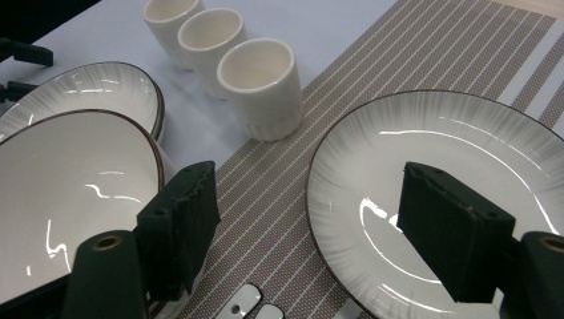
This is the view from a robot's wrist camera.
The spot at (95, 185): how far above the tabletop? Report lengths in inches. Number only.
2.9

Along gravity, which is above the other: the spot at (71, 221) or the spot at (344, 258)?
spot at (71, 221)

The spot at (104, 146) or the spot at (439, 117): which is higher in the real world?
spot at (104, 146)

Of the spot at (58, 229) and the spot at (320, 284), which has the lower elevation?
spot at (320, 284)

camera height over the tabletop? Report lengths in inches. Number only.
8.7

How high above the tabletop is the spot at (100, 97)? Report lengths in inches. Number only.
0.7

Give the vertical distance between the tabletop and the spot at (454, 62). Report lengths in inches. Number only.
0.0

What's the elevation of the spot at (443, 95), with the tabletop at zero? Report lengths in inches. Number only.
1.2

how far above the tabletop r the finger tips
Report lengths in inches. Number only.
4.7

